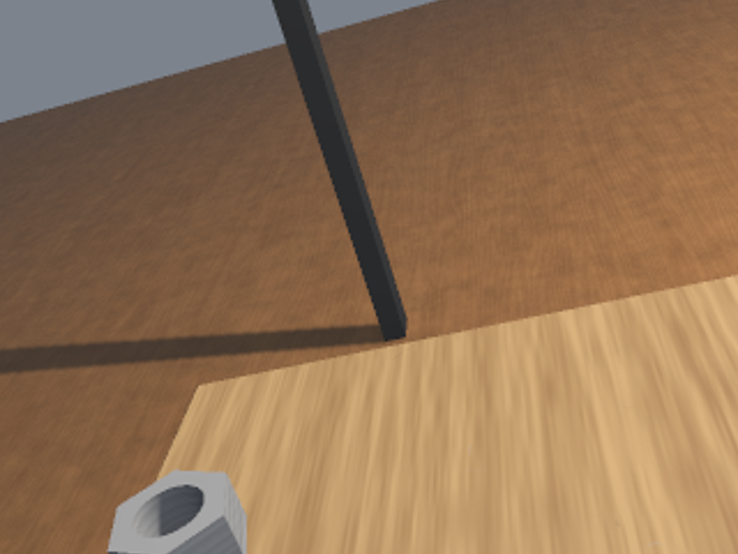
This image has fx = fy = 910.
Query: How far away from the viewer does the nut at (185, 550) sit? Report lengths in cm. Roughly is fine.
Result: Around 28cm
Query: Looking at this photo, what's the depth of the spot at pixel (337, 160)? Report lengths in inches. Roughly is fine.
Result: Around 59in
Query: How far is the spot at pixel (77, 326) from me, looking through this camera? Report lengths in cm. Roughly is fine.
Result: Around 215cm
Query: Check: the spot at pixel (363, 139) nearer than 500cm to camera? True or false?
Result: True
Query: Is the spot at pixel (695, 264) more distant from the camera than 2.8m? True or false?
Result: False
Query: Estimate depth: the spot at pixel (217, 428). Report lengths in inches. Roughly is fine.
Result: Around 15in
